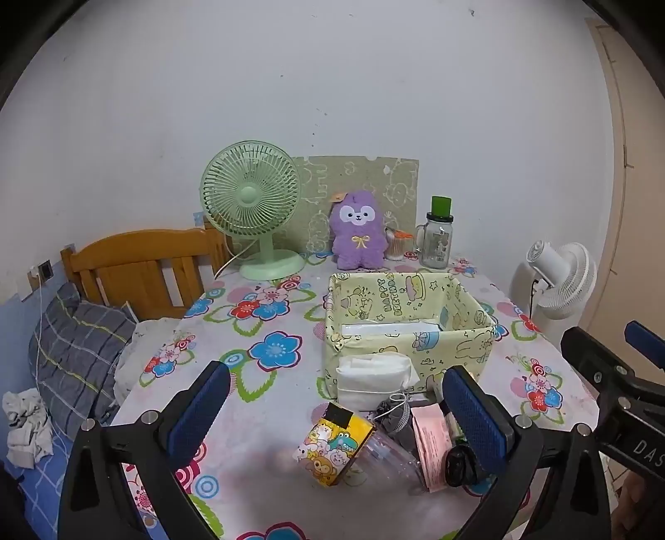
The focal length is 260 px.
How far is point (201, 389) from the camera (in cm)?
8.0
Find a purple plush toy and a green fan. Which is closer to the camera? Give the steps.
Purple plush toy: at (356, 224), depth ≈ 61.6 cm
Green fan: at (250, 184), depth ≈ 45.0 cm
Comparison: 45.0 < 61.6
Answer: green fan
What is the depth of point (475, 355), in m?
0.261
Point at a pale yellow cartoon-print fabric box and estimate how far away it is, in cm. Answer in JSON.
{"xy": [370, 297], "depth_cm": 38.7}
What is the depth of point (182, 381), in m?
0.305
